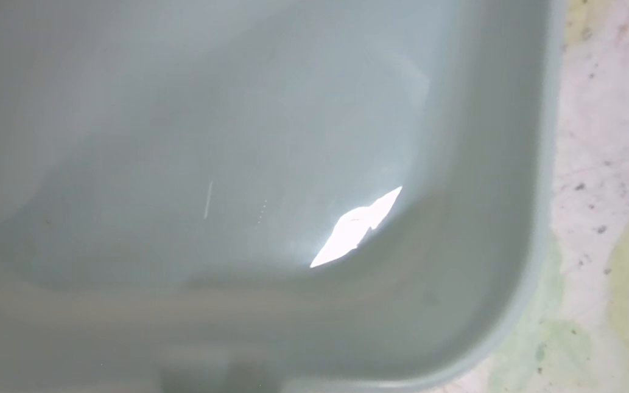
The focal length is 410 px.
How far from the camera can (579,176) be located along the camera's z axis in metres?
0.144

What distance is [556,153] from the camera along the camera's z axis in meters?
0.141

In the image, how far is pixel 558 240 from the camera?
148mm

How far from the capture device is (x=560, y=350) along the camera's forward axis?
0.159 metres

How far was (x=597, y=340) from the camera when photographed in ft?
0.526

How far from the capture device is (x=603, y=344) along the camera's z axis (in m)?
0.161

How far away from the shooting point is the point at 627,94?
14.1cm

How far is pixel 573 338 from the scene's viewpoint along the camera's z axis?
0.520 feet
